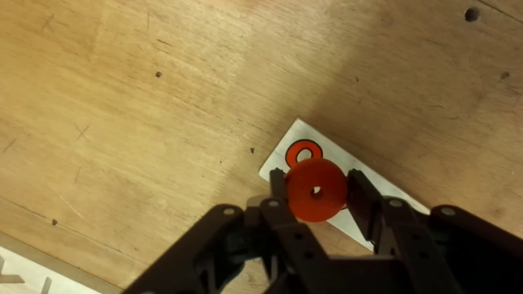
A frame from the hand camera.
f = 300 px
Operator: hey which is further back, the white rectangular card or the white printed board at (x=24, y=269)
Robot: The white printed board
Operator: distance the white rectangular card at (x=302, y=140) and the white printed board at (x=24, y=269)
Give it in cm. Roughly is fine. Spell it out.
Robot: Twenty-seven centimetres
